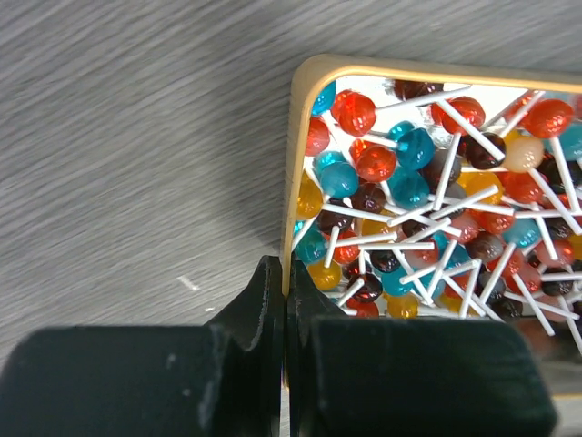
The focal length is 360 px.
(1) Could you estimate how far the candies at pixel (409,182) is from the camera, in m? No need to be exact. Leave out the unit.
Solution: 0.14
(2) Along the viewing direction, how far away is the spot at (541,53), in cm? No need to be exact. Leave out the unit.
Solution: 13
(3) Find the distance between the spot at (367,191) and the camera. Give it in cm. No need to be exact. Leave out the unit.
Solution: 14
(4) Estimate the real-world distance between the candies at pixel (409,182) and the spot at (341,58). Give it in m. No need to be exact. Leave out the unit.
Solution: 0.05
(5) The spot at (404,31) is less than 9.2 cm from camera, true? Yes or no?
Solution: No
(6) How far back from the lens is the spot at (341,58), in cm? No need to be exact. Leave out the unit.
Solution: 11
